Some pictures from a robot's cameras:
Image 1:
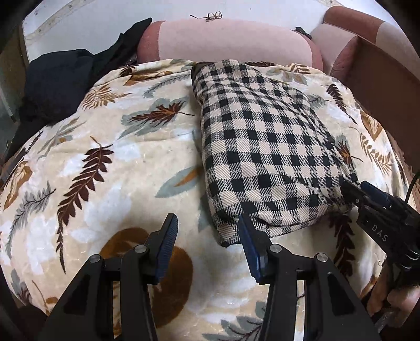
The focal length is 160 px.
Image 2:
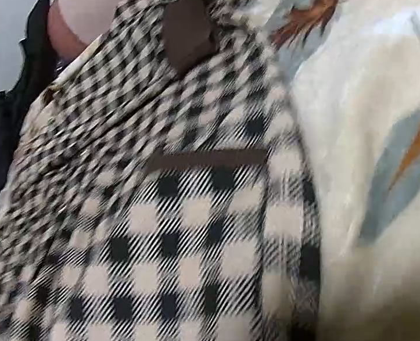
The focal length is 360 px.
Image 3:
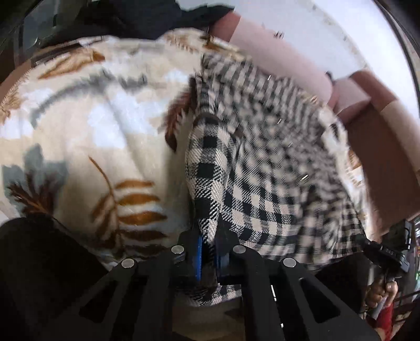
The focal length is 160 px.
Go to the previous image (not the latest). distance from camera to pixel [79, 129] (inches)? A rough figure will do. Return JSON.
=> {"answer_in": 15}
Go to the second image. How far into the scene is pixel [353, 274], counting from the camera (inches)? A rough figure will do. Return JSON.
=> {"answer_in": 4}
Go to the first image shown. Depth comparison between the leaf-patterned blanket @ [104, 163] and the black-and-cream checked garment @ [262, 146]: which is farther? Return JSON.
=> {"answer": "leaf-patterned blanket"}
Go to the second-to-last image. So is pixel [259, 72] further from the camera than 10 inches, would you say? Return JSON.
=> {"answer": false}
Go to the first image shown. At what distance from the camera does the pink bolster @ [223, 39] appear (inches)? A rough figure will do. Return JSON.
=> {"answer_in": 17}
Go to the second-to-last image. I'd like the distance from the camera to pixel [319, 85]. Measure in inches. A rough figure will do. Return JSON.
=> {"answer_in": 7}
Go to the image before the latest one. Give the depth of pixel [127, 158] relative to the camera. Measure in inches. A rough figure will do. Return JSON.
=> {"answer_in": 11}
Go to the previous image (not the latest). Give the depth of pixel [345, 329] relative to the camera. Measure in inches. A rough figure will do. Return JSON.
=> {"answer_in": 4}
